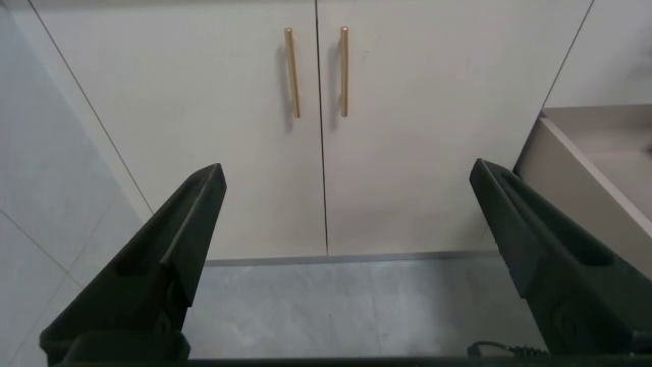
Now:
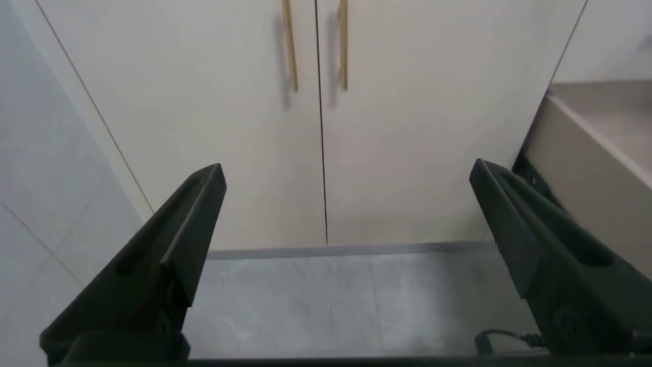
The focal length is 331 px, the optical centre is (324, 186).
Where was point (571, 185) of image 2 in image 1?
[560, 206]
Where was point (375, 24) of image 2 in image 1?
[374, 56]
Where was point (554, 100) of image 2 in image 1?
[546, 122]
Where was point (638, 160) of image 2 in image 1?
[627, 177]
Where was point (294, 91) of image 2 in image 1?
[296, 115]
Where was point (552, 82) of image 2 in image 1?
[545, 104]
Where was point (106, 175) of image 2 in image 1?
[115, 191]
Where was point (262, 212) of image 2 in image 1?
[265, 224]
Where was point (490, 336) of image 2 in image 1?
[481, 348]
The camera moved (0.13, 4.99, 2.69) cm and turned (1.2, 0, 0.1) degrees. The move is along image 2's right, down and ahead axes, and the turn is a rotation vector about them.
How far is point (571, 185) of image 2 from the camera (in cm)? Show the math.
Same point in image 1: (560, 206)
Lens distortion: small
Corrected for the turn = (560, 206) rotated by (-1.2, 0, -0.1) degrees = (560, 213)
Disparity in y = 213 − 185 = 28 px
Pixels from centre = 213 − 186 = 27 px
Depth = (focal length × move down − pixels from centre × move ahead) ÷ disparity = (331 × 4.99 − 27 × 2.69) ÷ 28 = (1651.69 − 72.63) ÷ 28 = 1579.06 ÷ 28 = 56.4 cm
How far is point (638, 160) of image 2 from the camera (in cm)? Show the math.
Same point in image 1: (627, 177)
Lens distortion: small
Corrected for the turn = (627, 177) rotated by (-1.2, 0, -0.1) degrees = (627, 183)
Disparity in y = 183 − 160 = 23 px
Pixels from centre = 183 − 186 = -3 px
Depth = (focal length × move down − pixels from centre × move ahead) ÷ disparity = (331 × 4.99 − (-3) × 2.69) ÷ 23 = (1651.69 − (-8.07)) ÷ 23 = 1659.76 ÷ 23 = 72.2 cm
